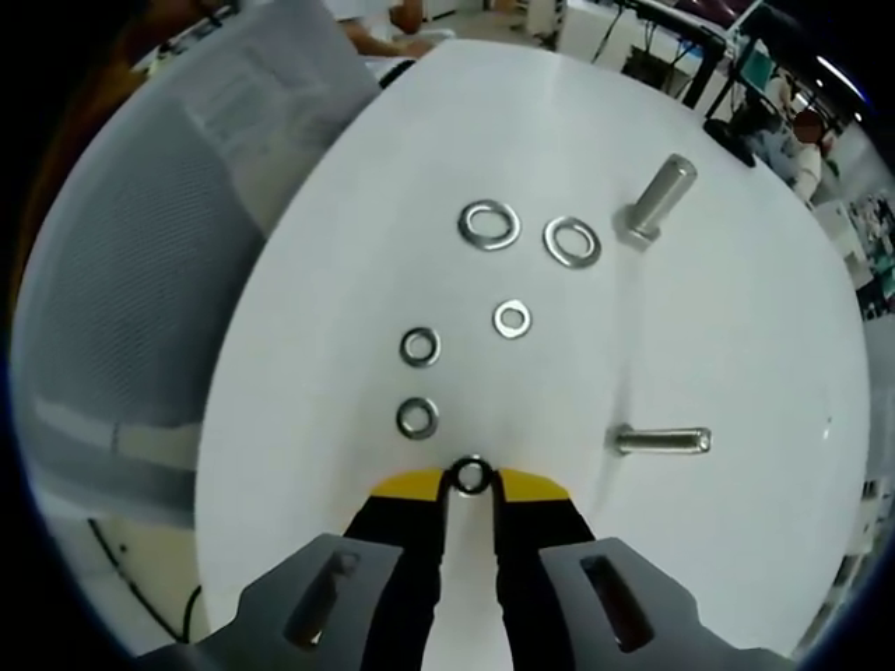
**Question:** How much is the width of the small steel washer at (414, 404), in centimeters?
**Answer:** 1.9 centimeters

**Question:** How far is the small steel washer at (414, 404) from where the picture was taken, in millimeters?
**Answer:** 131 millimeters

